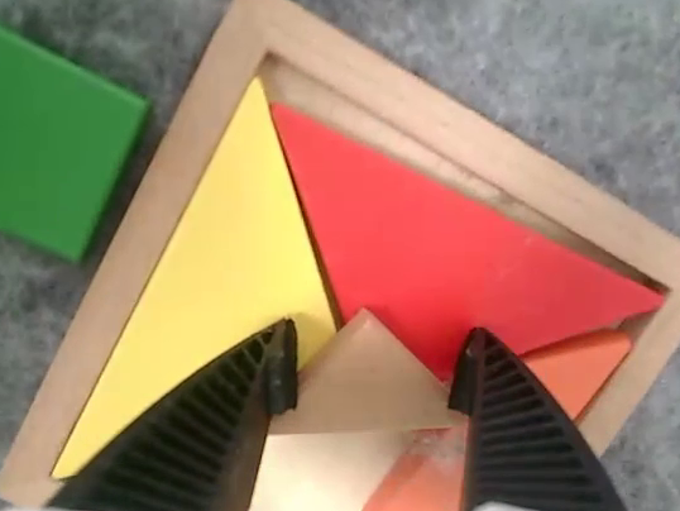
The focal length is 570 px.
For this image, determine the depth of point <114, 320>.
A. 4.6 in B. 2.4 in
A.
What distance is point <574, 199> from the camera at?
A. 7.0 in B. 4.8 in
B.
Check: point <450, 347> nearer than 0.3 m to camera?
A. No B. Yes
B.
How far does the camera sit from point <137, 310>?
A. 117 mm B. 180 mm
A.
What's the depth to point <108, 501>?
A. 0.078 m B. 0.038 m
A.
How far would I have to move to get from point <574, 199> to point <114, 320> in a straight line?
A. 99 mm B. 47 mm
A.
